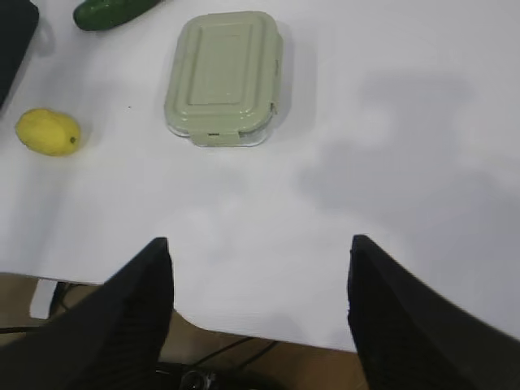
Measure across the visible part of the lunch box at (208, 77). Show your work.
True size ≈ 10.9 cm
Edges: (169, 76), (281, 81)
Size in the image = √((281 - 169)² + (81 - 76)²) = 112 px
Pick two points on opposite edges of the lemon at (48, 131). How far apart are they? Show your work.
True size ≈ 4.6 cm
Edges: (42, 153), (54, 110)
Size in the image = √((54 - 42)² + (153 - 110)²) = 45 px
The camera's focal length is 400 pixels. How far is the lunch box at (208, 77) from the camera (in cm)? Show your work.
Depth = focal length × true size / size in the image = 400 × 10.9 / 112 = 38.9 cm
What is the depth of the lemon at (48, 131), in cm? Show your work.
Depth = focal length × true size / size in the image = 400 × 4.6 / 45 = 40.9 cm
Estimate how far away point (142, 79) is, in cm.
46.7
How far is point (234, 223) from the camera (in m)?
0.372
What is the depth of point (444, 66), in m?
0.407
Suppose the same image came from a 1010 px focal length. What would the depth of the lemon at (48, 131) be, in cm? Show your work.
Depth = focal length × true size / size in the image = 1010 × 4.6 / 45 = 103.2 cm
